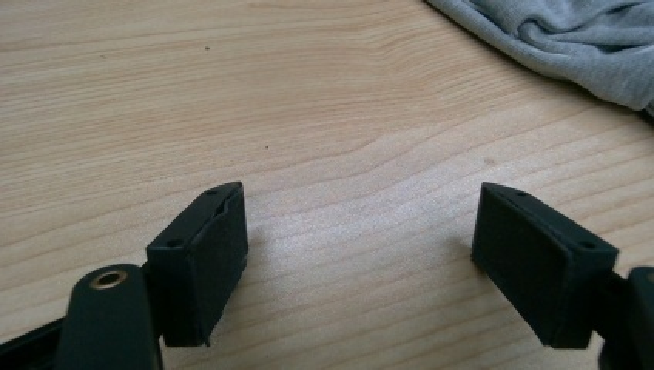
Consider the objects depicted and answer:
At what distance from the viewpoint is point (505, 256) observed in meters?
0.079

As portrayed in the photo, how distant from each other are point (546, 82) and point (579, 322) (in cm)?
11.1

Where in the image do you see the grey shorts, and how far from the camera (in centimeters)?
(569,42), 13.9 centimeters

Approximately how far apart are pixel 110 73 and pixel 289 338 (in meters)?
0.134

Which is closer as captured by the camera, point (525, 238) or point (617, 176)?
point (525, 238)

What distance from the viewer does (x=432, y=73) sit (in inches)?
5.61

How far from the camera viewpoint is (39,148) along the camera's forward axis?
124mm

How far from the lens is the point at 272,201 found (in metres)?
0.113

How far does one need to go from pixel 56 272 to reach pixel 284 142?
0.271 ft

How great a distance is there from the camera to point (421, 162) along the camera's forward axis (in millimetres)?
120

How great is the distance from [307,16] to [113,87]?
0.093 m

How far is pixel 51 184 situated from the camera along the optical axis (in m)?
0.117

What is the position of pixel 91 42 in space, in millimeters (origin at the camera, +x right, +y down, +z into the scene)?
(-109, -66, 154)

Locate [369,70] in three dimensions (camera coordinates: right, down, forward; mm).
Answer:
(18, -50, 143)

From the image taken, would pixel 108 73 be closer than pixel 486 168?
No

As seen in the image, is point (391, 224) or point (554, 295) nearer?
point (554, 295)

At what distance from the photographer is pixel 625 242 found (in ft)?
0.343

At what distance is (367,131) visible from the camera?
5.00 inches
